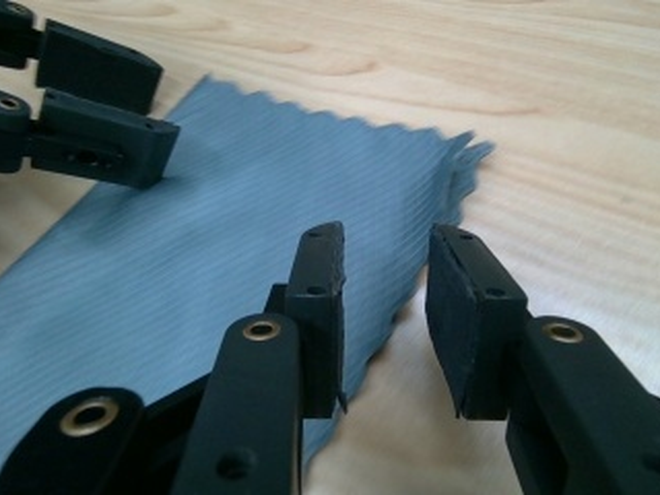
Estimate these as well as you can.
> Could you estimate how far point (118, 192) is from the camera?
16.2 centimetres
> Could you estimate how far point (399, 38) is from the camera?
18.3 centimetres
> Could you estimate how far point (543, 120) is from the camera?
14.8 centimetres
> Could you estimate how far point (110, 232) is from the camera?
15.5 centimetres
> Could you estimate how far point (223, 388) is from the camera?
5.4 centimetres
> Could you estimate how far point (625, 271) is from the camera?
11.7 centimetres
